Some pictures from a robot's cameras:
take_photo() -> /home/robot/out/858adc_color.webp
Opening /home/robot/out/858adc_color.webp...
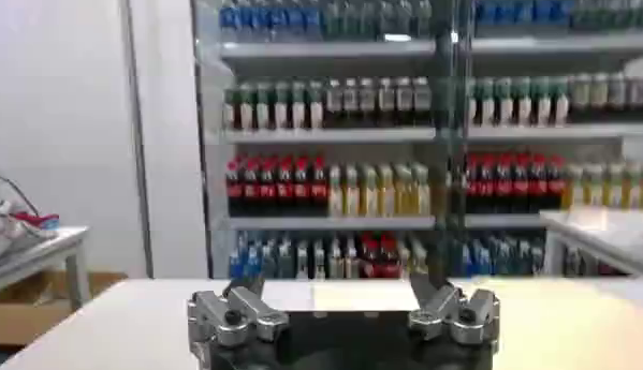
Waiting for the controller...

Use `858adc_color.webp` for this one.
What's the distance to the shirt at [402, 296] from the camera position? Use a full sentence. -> Looking through the camera, the shirt at [402, 296] is about 2.1 ft away.
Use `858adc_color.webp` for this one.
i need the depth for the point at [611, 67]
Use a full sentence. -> The point at [611, 67] appears at a camera distance of 5.6 ft.
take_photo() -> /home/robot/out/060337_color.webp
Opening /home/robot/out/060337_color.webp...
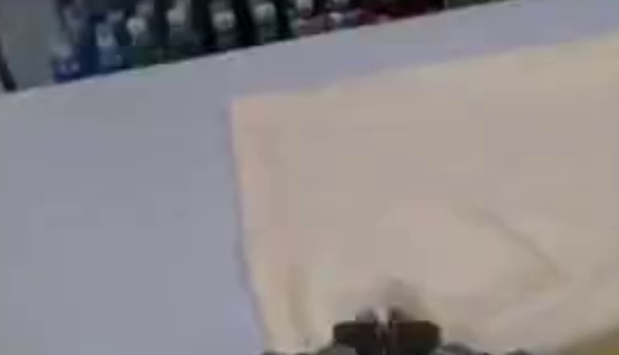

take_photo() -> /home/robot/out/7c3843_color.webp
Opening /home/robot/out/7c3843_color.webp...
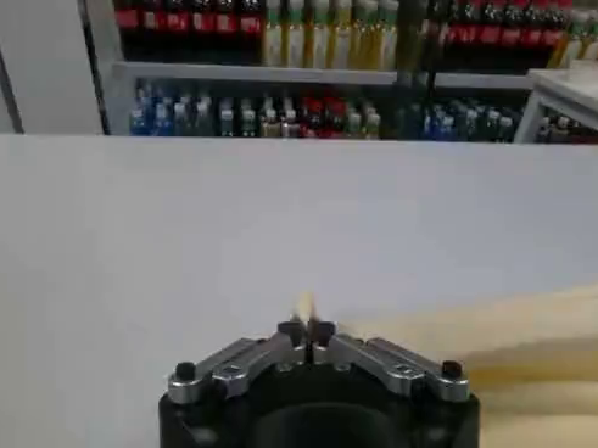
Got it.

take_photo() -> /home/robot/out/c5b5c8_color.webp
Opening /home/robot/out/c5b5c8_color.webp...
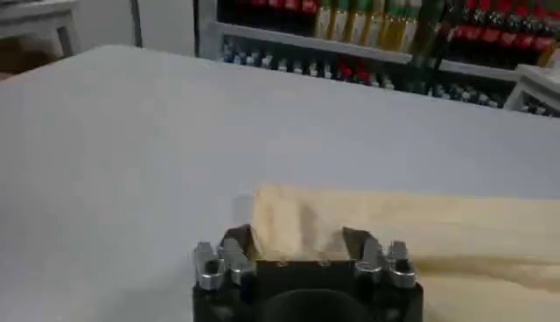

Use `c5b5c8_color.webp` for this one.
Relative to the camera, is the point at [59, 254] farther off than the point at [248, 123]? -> no
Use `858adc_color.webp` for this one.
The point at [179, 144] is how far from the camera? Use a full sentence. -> Measured from the camera, the point at [179, 144] is 6.8 ft away.
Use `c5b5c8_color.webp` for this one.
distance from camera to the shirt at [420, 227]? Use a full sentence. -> The estimated depth of the shirt at [420, 227] from the camera is 0.9 ft.
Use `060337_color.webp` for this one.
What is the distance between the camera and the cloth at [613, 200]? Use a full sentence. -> From the lens, the cloth at [613, 200] is about 1.1 ft away.
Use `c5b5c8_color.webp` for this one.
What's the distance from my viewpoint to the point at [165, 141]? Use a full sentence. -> The point at [165, 141] is at a depth of 1.1 ft.
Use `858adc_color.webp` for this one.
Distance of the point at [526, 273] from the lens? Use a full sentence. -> As far as I can tell, the point at [526, 273] is 4.8 ft from the camera.
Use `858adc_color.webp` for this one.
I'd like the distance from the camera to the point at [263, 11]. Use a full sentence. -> The depth of the point at [263, 11] is 4.7 ft.
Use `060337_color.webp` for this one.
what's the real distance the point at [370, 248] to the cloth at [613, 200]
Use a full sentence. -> The actual distance between the point at [370, 248] and the cloth at [613, 200] is close to 0.4 ft.
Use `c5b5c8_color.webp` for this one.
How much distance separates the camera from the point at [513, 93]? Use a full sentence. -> The scene depth at the point at [513, 93] is 3.6 ft.
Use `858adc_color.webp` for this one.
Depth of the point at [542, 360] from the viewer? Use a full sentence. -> The z-distance from the camera to the point at [542, 360] is 1.5 ft.
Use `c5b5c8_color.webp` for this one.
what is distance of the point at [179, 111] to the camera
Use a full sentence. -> The distance from the camera to the point at [179, 111] is 1.3 ft.
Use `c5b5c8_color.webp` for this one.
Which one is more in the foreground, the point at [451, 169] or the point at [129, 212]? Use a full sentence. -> Depth-wise, of the point at [451, 169] and the point at [129, 212], the nearer is the point at [129, 212].
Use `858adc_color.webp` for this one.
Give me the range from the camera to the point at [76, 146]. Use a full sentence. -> The range from the camera to the point at [76, 146] is 6.9 ft.
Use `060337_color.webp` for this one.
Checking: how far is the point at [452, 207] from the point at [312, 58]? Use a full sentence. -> The point at [452, 207] and the point at [312, 58] sit about 0.7 ft from each other.
